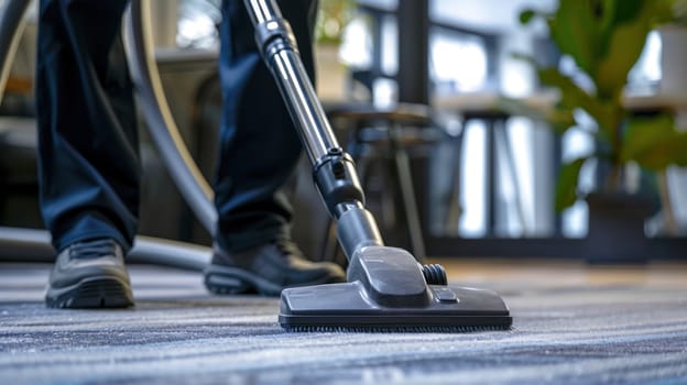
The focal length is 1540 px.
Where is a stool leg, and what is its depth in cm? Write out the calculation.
Location: (407, 194)
Opposite edges: (393, 124), (421, 260)
Size in the image = sqrt((421 - 393)**2 + (260 - 124)**2) = 139 px
Physical size ~ 41.5 cm
Distance = focal length * physical size / size in the image = 1540 * 41.5 / 139 = 459.8 cm
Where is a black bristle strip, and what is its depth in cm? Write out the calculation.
Location: (392, 329)
Opposite edges: (282, 327), (509, 329)
Size in the image = sqrt((509 - 282)**2 + (329 - 327)**2) = 227 px
Physical size ~ 27.4 cm
Distance = focal length * physical size / size in the image = 1540 * 27.4 / 227 = 185.9 cm
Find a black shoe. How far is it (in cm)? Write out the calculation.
Location: (266, 271)
Opposite edges: (205, 272), (342, 270)
Size in the image = sqrt((342 - 205)**2 + (272 - 270)**2) = 137 px
Physical size ~ 23.3 cm
Distance = focal length * physical size / size in the image = 1540 * 23.3 / 137 = 261.9 cm
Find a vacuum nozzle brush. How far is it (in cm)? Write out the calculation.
Location: (391, 299)
Opposite edges: (281, 299), (505, 306)
Size in the image = sqrt((505 - 281)**2 + (306 - 299)**2) = 224 px
Physical size ~ 26.9 cm
Distance = focal length * physical size / size in the image = 1540 * 26.9 / 224 = 184.9 cm
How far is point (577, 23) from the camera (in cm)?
522.0
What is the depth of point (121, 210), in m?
2.390
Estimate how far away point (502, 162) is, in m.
6.427
